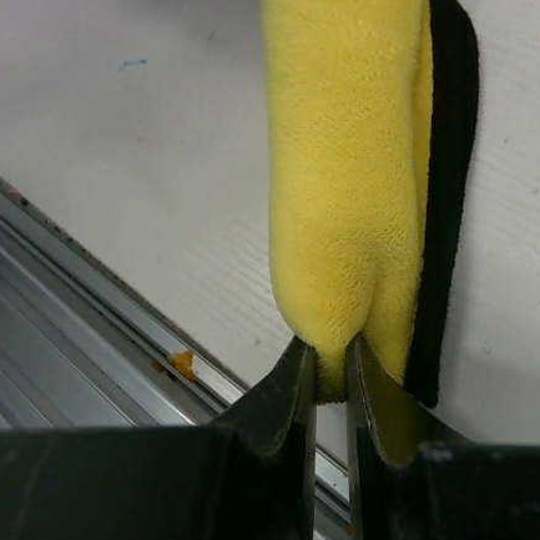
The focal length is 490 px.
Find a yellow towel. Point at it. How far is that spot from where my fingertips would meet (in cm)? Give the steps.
Where the fingertips would meet: at (332, 346), depth ≈ 14.9 cm
Yellow towel: at (347, 43), depth ≈ 13.4 cm
Ahead = object depth − fingertip depth = 13.4 − 14.9 = -1.5 cm
Right of the fingertips ≈ 0.4 cm
Down from the fingertips ≈ -8.5 cm
Straight-line distance = √(ahead² + right² + down²) = √((-1.5)² + 0.4² + (-8.5)²) = 8.6 cm
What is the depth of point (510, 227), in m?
0.146
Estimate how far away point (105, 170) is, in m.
0.218
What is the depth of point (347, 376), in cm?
11.1
